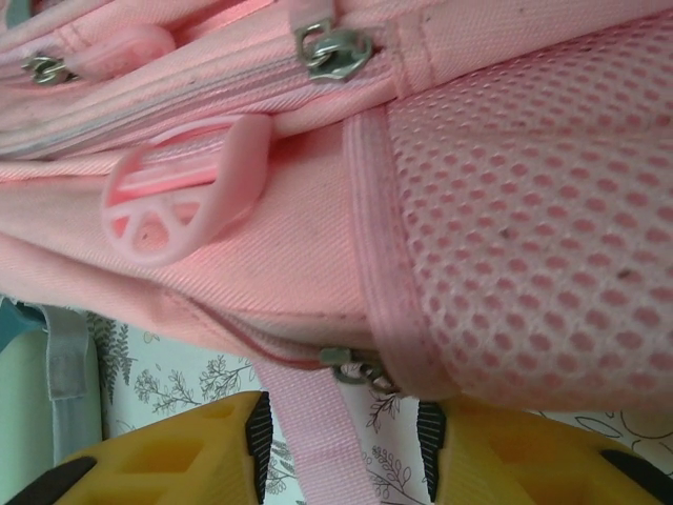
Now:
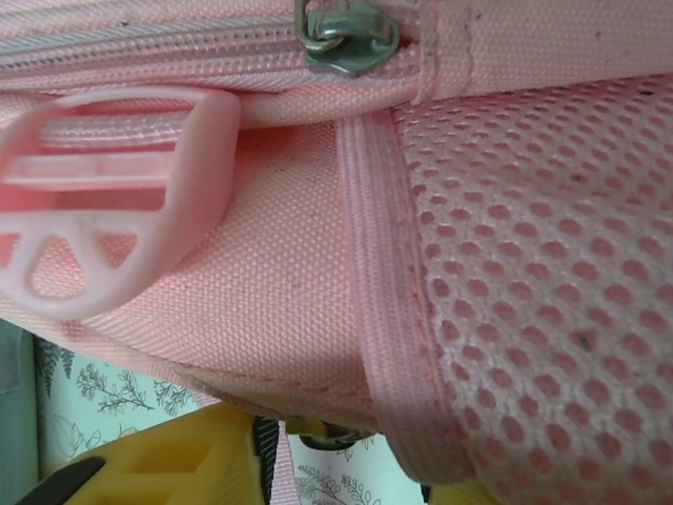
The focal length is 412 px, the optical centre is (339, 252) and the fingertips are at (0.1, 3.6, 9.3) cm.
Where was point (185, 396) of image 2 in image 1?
[227, 388]
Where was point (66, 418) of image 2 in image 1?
[126, 422]
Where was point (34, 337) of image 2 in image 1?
[99, 349]
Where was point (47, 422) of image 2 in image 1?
[111, 427]
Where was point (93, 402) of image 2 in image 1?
[148, 404]
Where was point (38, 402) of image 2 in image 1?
[102, 409]
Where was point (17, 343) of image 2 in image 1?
[84, 356]
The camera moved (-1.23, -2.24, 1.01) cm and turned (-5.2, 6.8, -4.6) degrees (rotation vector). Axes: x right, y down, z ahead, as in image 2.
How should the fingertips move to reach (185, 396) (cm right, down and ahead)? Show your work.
Match in image 1: (227, 388)
Lens distortion: small
Without the rotation = (227, 388) rotated by (5.2, -6.8, 4.6) degrees = (167, 341)
Shift in y = 341 − 396 = -55 px
Pixels from centre = 341 − 252 = 89 px
Depth = (focal length × move down − pixels from centre × move ahead) / shift = (412 × (-2.24) − 89 × 1.01) / (-55) = (-922.88 − 89.89) / (-55) = -1012.77 / (-55) = 18.4 cm
Right of the camera = (x − centre x) × depth / focal length = (185 − 339) × 18.4 / 412 = -6.9 cm
Down from the camera = (y − centre y) × depth / focal length = (396 − 252) × 18.4 / 412 = 6.4 cm
Offset = (right, down, depth) − fingertips = (-6.9, 6.4, 18.4) − (0.1, 3.6, 9.3) = (-7.0, 2.8, 9.1) cm
Between the fingers? no
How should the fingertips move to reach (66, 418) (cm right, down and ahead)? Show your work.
Match in image 1: (126, 422)
Lens distortion: small
Without the rotation = (126, 422) rotated by (5.2, -6.8, 4.6) degrees = (56, 370)
Shift in y = 370 − 418 = -48 px
Pixels from centre = 370 − 252 = 118 px
Depth = (focal length × move down − pixels from centre × move ahead) / shift = (412 × (-2.24) − 118 × 1.01) / (-48) = (-922.88 − 119.18) / (-48) = -1042.06 / (-48) = 21.7 cm
Right of the camera ≈ -14.6 cm
Down from the camera ≈ 8.9 cm
Offset = (right, down, depth) − fingertips = (-14.6, 8.9, 21.7) − (0.1, 3.6, 9.3) = (-14.7, 5.3, 12.4) cm
Between the fingers? no
